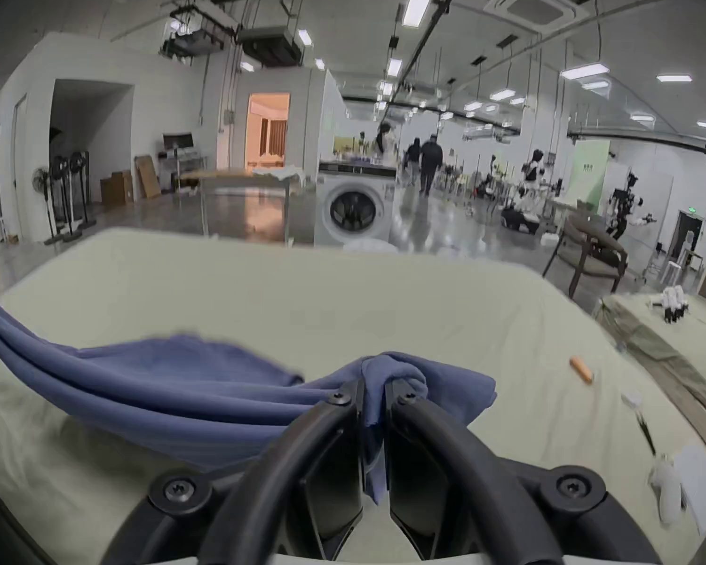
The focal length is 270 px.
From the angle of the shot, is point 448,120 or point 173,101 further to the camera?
point 448,120

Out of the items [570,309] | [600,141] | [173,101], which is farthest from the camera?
[173,101]

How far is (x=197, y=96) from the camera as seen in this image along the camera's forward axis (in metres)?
4.732

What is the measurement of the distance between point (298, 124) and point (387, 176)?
5.329m

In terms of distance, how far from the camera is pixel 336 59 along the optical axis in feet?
21.467

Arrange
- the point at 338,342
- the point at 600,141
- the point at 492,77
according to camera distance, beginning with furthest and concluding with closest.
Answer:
the point at 492,77, the point at 600,141, the point at 338,342

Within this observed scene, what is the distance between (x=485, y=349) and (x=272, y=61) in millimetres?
7157

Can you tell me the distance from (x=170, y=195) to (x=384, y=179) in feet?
16.515

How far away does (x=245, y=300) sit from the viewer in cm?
61.9

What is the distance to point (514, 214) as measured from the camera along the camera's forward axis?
4007 millimetres

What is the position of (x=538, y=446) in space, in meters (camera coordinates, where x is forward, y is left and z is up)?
(0.294, -0.275, -0.261)

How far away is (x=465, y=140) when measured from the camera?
667.8 cm

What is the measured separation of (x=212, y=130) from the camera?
204.30 inches

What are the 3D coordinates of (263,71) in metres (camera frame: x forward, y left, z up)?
(5.129, 2.422, 5.218)

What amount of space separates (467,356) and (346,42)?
9.498 metres

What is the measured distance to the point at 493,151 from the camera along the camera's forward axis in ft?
21.777

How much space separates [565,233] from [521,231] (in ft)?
9.457

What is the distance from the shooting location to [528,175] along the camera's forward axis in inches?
147.09

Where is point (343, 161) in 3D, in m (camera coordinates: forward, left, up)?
(1.834, 0.082, 0.885)

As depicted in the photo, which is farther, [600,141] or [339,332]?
[600,141]

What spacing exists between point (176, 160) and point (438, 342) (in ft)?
20.924

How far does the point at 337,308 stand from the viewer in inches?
24.54
